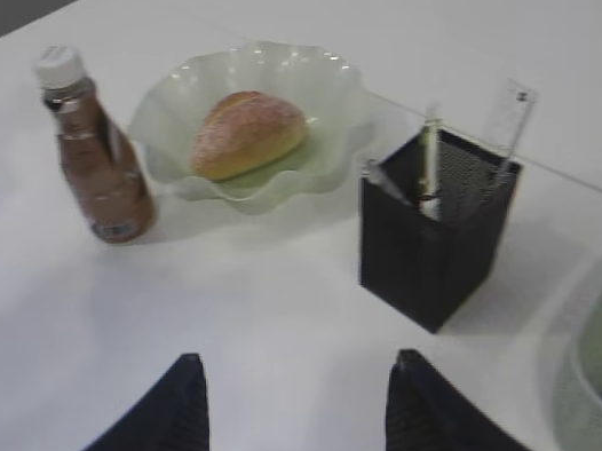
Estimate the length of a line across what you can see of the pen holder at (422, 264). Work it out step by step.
Actual size ≈ 12.7 cm
Edges: (389, 303), (466, 140)
Apparent size = √((466 - 389)² + (303 - 140)²) = 180 px
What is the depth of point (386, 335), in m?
0.403
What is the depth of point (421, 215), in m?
0.331
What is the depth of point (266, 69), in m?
0.584
